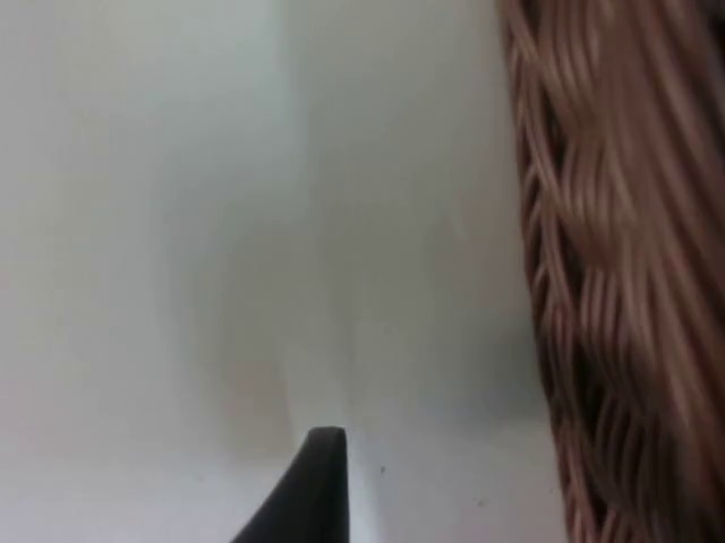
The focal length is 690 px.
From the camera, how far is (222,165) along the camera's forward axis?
0.13 metres

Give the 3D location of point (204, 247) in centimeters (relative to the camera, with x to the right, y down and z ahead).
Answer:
(-3.0, -0.7, 12.7)

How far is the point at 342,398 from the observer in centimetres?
13.9

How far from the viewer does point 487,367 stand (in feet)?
0.49

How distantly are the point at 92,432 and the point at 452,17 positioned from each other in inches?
4.09

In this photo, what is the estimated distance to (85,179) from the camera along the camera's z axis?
4.69 inches

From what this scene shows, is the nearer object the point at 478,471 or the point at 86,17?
the point at 86,17

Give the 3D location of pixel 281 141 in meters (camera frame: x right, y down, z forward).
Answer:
(-0.016, -0.027, 0.130)

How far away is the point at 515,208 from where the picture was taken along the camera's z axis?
0.15 meters

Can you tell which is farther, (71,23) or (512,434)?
(512,434)

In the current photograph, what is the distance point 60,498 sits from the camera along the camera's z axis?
0.12m

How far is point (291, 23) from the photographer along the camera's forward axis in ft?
0.42

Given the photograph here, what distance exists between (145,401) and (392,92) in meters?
0.07

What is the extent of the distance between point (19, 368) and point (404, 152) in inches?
3.16

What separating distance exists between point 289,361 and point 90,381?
0.04 meters

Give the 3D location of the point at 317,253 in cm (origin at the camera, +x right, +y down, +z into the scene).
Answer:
(-1.0, -0.6, 13.4)

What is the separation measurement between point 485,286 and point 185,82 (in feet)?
0.24

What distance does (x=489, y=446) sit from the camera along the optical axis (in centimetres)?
15.2

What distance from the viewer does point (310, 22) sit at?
13.0 cm

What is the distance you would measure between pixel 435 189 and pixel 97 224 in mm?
65

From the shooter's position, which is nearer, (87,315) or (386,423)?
(87,315)
